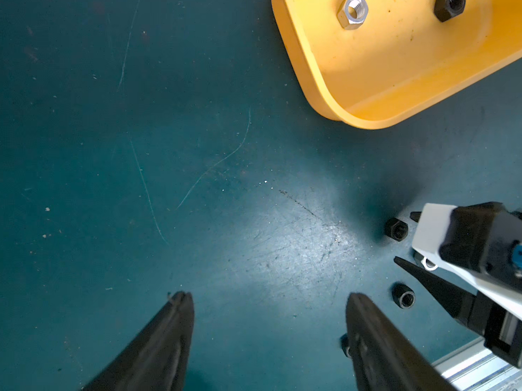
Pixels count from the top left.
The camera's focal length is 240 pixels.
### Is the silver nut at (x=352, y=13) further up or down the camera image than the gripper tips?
In the camera image, the silver nut at (x=352, y=13) appears further up.

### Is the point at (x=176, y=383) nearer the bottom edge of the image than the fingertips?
Yes.

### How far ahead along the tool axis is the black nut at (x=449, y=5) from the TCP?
In the gripper's forward direction, the gap from the tips to the black nut at (x=449, y=5) measures 21.4 cm.

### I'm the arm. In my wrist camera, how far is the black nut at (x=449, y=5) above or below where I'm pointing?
In the tool frame, the black nut at (x=449, y=5)'s up/down displacement from the approach line is 12.0 cm up.

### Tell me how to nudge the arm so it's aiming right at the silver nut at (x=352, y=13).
Centering the claw on the silver nut at (x=352, y=13) means moving it 7.9 cm to the right and 11.3 cm up.

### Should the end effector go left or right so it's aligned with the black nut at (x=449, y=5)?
Relative to the end effector, the black nut at (x=449, y=5) falls on the right.

